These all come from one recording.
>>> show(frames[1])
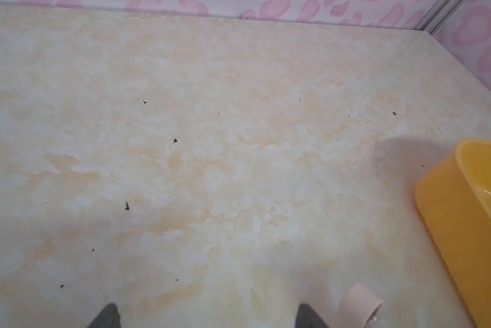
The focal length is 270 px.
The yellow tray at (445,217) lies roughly 0.293 metres from the fingertips.
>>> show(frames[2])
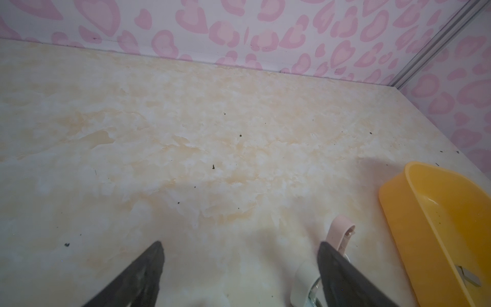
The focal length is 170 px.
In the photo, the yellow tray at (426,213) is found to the right of the gripper.
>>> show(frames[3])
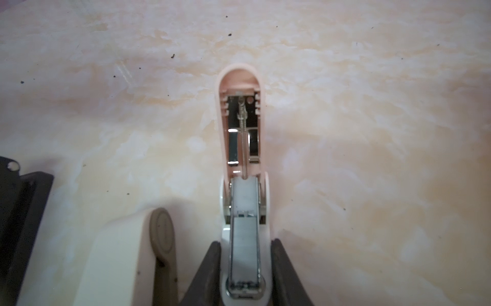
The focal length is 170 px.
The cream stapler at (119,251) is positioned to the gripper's left.
